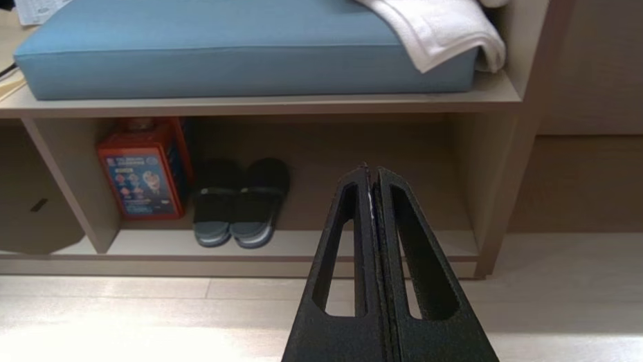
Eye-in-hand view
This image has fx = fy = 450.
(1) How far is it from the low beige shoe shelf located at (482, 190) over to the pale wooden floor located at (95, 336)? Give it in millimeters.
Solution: ~818 mm
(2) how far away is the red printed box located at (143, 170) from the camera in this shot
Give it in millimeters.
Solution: ~945 mm
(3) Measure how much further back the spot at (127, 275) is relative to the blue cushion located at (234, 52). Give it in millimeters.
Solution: ~305 mm
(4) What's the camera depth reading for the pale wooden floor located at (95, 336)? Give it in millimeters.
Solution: ~887 mm
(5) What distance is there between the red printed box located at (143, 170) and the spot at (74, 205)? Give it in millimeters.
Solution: ~146 mm
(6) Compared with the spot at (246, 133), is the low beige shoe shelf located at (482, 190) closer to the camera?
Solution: yes
